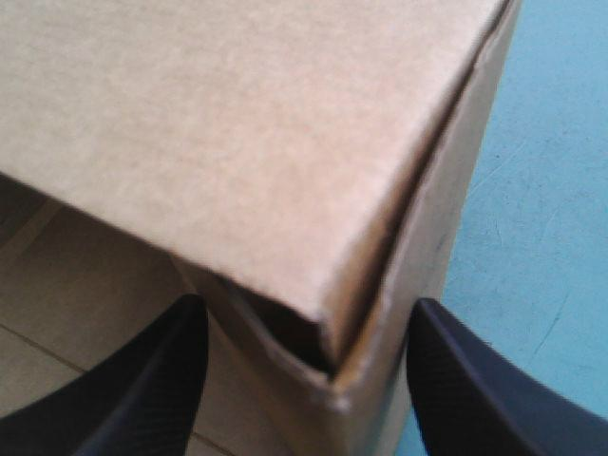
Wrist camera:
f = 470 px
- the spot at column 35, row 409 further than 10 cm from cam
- nope
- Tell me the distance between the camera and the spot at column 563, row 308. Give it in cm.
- About 24.2 cm from the camera.
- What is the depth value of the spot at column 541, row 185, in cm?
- I'd estimate 28.3 cm.
